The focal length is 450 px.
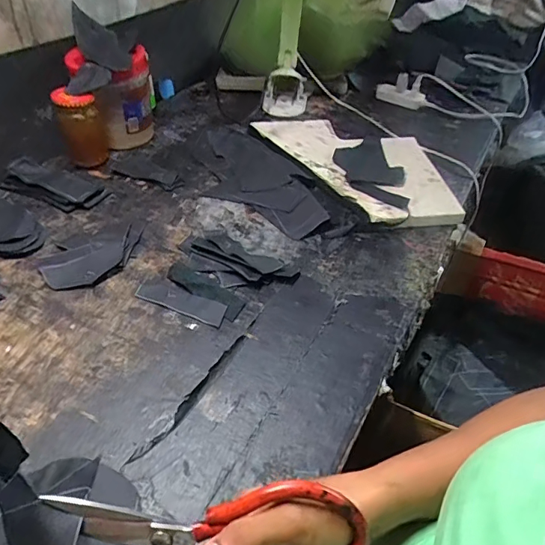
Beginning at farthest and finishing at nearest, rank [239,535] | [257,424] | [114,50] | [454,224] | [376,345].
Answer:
[114,50] → [454,224] → [376,345] → [257,424] → [239,535]

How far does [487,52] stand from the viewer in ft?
3.48

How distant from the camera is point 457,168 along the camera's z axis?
0.74 meters

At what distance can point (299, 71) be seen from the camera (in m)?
0.87

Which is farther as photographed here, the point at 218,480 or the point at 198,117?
the point at 198,117

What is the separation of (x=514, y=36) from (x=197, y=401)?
111.7 centimetres

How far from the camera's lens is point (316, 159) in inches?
27.90

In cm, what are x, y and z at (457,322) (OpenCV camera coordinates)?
(33.8, 9.1, 81.8)

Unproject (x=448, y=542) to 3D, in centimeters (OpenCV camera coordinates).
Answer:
(8.7, 13.3, 22.0)

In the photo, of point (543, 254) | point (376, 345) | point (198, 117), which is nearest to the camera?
point (376, 345)

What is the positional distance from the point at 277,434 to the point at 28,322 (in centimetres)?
29.8

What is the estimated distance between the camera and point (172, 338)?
1.567ft

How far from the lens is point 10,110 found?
2.261 ft

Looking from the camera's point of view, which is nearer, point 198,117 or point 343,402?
point 343,402

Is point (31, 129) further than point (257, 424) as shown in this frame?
Yes

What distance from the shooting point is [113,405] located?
417mm

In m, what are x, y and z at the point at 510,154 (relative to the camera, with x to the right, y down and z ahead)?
(0.720, -0.356, 1.349)

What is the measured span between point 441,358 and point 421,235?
20.4cm

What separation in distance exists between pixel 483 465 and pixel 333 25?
3.118 feet

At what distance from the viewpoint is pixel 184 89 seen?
3.073 feet

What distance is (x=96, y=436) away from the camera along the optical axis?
394mm

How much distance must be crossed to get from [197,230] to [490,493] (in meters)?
0.47

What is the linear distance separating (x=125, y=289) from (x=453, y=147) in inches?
25.52
